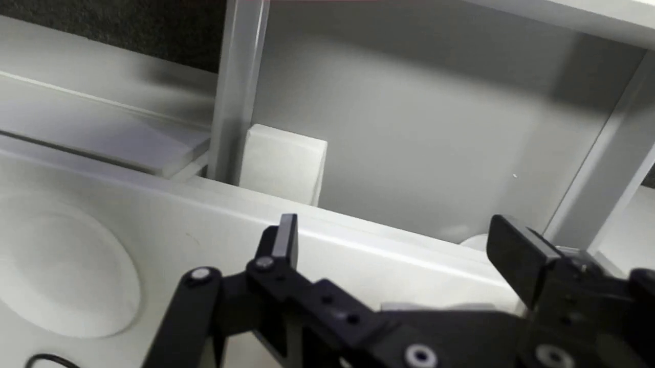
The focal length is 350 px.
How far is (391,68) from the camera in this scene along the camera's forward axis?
1.589 feet

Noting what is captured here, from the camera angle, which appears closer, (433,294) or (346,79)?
(433,294)

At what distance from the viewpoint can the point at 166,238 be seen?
379 mm

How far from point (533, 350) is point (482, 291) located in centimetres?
34.1

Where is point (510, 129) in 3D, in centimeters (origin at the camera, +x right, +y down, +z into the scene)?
(27.1, -7.8, 50.4)

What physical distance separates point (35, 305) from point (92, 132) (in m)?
0.23

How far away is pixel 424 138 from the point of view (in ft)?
1.70

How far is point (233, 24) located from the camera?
434 millimetres

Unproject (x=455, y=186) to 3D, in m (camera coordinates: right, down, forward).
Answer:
(0.207, 0.004, 0.542)

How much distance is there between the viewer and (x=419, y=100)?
1.634 ft

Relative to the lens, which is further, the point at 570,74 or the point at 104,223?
the point at 570,74

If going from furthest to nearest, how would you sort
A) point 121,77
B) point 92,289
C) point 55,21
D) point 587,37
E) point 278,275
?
point 55,21 → point 121,77 → point 587,37 → point 92,289 → point 278,275

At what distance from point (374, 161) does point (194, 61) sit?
37.29 inches

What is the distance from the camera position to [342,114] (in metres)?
0.51

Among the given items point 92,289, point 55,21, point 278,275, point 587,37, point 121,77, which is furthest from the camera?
point 55,21

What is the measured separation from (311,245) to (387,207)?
0.739 ft

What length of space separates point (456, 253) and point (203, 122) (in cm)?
45.5

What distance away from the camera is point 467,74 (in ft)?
1.58

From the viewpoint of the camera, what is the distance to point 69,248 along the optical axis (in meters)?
0.39

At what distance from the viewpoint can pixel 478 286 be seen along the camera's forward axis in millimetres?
373

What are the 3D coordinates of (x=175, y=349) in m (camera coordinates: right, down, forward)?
(-0.033, 0.037, 0.078)

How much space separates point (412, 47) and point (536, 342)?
1.516 feet

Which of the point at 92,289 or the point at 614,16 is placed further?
the point at 92,289
